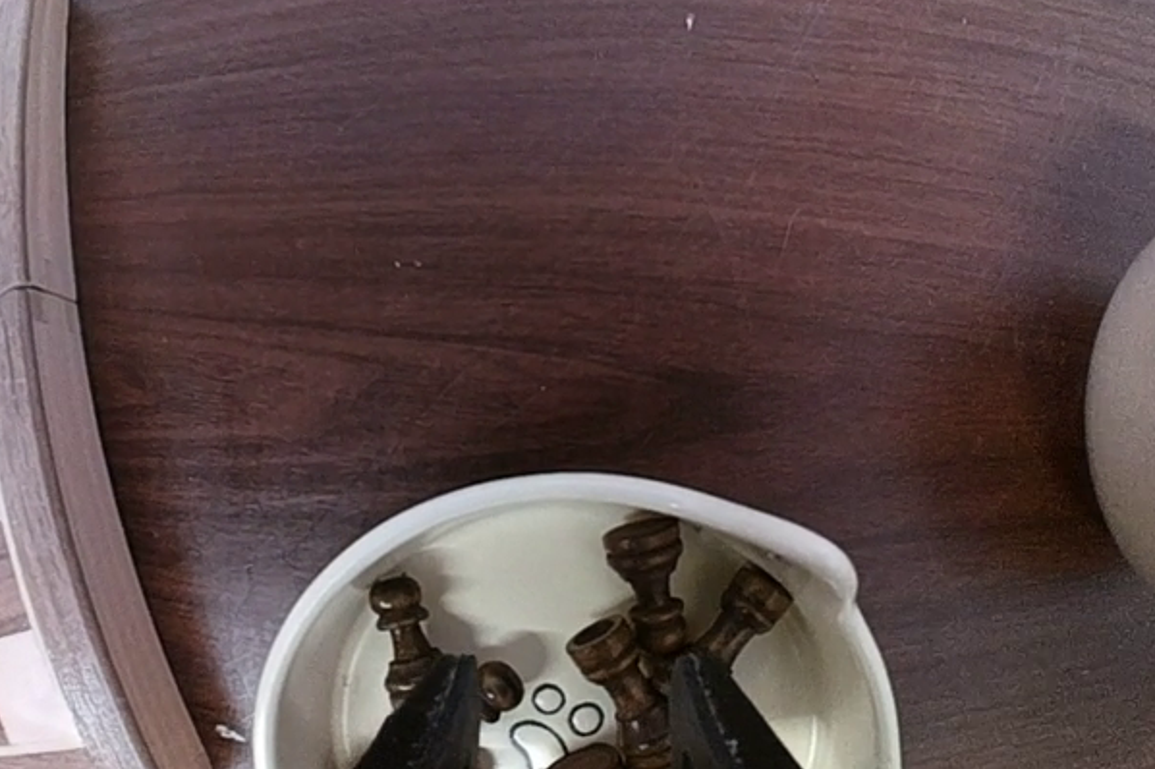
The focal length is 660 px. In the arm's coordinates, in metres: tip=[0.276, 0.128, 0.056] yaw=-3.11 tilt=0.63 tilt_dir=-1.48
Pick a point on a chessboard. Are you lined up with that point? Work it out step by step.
Chessboard: at (58, 702)
Where the gripper would land if it went straight down: (581, 643)
Offset right in the picture ≈ -0.133 m
Offset up in the picture ≈ -0.031 m
Picture right, in the arm's axes = (cos(yaw), sin(yaw)) = (cos(-3.11), sin(-3.11)) = (-1.000, -0.032)
Picture up, in the arm's axes = (-sin(yaw), cos(yaw)) = (0.032, -1.000)
Move = offset right × picture right + offset up × picture up = -0.133 × (-1.000, -0.032) + (-0.031) × (0.032, -1.000) = (0.132, 0.035) m
Goal = tip + move = (0.276, 0.128) + (0.132, 0.035) = (0.408, 0.163) m
Length of the move = √(0.132² + 0.035²) = 0.137 m
Lined up (within 0.02 m)? 0.137 ≥ 0.02, so no
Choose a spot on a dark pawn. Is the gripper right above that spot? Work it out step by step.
Dark pawn: at (754, 599)
Where the gripper would land if it went straight down: (581, 643)
Offset right in the picture ≈ 0.035 m
Offset up in the picture ≈ 0.007 m
Picture right, in the arm's axes = (cos(yaw), sin(yaw)) = (cos(-3.11), sin(-3.11)) = (-1.000, -0.032)
Picture up, in the arm's axes = (-sin(yaw), cos(yaw)) = (0.032, -1.000)
Move = offset right × picture right + offset up × picture up = 0.035 × (-1.000, -0.032) + 0.007 × (0.032, -1.000) = (-0.035, -0.008) m
Goal = tip + move = (0.276, 0.128) + (-0.035, -0.008) = (0.241, 0.120) m
Length of the move = √((-0.035)² + (-0.008)²) = 0.036 m
Lined up (within 0.02 m)? 0.036 ≥ 0.02, so no
